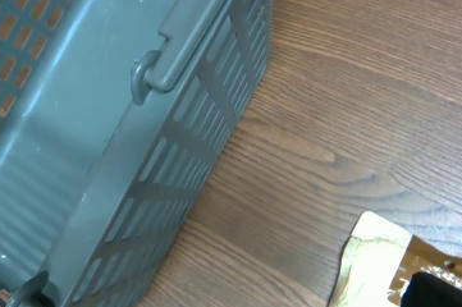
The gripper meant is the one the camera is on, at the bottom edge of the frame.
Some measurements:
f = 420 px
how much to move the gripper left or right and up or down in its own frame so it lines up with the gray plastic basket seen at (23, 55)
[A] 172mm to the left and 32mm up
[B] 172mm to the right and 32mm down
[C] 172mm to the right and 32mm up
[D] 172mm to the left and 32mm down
D
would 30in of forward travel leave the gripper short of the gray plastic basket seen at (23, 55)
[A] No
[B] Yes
A
